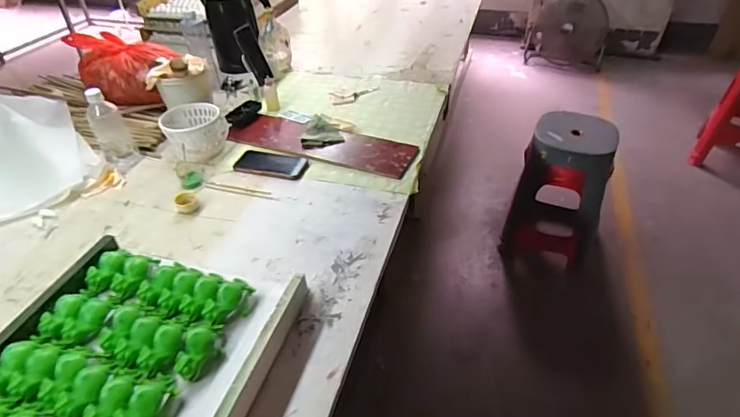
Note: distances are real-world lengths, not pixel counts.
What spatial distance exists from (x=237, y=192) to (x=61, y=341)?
424 mm

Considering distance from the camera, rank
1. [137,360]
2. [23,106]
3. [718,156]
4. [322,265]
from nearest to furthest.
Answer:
1. [137,360]
2. [322,265]
3. [23,106]
4. [718,156]

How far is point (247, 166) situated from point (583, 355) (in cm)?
129.8

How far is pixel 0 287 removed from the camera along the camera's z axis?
815mm

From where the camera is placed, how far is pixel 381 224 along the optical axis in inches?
35.63

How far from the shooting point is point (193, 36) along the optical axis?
51.81 inches

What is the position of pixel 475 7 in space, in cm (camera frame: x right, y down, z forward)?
(45.2, -86.2, 195.1)

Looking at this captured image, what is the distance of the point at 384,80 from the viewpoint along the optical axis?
1420mm

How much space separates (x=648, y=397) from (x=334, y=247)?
4.258ft

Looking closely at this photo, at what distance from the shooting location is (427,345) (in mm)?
1561

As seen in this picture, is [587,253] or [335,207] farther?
[587,253]

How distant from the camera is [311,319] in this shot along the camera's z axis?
0.737 metres

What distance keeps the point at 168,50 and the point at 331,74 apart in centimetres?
49.4

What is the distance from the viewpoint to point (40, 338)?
2.316 feet

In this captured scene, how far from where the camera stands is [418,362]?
154.5 cm

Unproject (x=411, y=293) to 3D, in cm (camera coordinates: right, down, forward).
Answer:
(17.0, 34.8, 185.1)

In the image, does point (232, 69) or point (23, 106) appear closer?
point (23, 106)

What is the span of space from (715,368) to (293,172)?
58.61 inches

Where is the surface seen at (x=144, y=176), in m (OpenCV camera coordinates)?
(-0.522, -0.074, 1.054)

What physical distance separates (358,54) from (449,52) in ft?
1.034

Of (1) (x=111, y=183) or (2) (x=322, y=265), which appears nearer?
(2) (x=322, y=265)

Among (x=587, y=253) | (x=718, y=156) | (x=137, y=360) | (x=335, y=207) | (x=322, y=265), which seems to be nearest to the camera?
(x=137, y=360)

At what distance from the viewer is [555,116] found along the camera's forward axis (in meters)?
1.722
